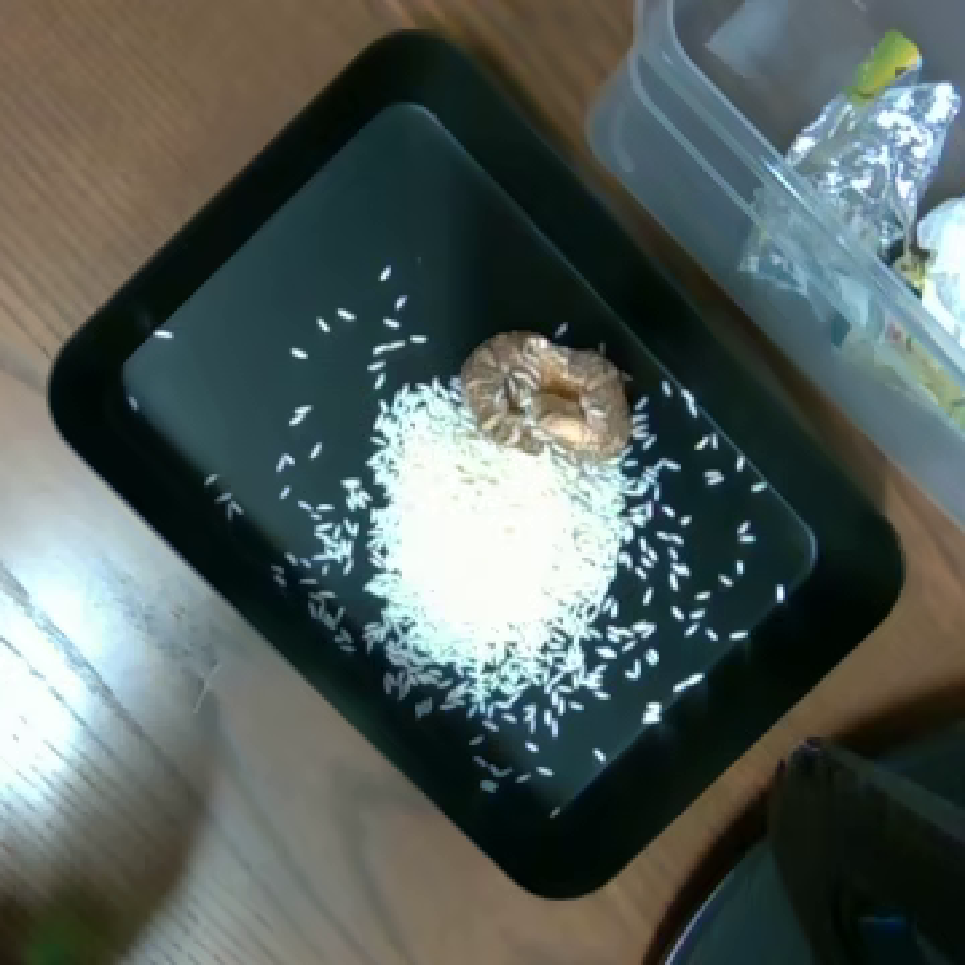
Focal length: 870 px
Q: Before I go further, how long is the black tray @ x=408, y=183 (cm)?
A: 27.9 cm
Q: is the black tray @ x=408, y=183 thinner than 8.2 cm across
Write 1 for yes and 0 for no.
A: 0
